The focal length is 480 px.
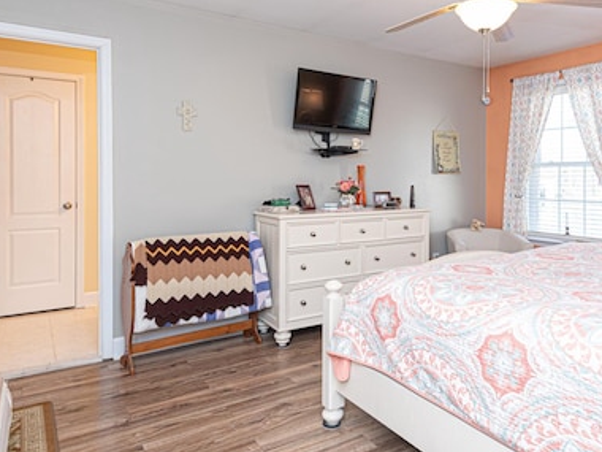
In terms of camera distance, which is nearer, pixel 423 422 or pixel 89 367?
pixel 423 422

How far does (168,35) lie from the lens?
3.52 m

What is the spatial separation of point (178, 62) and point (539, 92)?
3.36 meters

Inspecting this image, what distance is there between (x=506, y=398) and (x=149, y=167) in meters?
2.84

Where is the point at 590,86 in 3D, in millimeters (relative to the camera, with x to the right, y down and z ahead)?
(2610, -1254, 3988)

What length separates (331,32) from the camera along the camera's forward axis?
4.00m

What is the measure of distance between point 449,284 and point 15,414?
7.62 ft

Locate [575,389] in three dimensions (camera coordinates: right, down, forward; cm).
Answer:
(76, 45, 130)

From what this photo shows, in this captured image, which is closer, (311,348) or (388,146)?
(311,348)

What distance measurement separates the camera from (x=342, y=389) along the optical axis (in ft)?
7.74

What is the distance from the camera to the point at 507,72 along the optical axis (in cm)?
485

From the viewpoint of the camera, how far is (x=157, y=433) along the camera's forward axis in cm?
253

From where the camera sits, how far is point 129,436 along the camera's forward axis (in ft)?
8.26

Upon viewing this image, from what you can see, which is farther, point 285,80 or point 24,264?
point 24,264

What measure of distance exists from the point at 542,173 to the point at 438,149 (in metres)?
1.08

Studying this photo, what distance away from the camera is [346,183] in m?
4.12

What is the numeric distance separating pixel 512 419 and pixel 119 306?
2797mm

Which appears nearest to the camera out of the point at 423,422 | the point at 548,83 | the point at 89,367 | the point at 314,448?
the point at 423,422

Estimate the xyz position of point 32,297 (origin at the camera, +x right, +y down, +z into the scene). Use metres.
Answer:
(-2.39, 0.62, 4.82)

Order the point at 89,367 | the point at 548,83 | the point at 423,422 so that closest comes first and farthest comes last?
the point at 423,422 < the point at 89,367 < the point at 548,83

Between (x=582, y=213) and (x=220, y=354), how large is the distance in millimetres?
3402

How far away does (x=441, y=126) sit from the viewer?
4.85 m

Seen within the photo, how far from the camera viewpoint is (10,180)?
4665mm
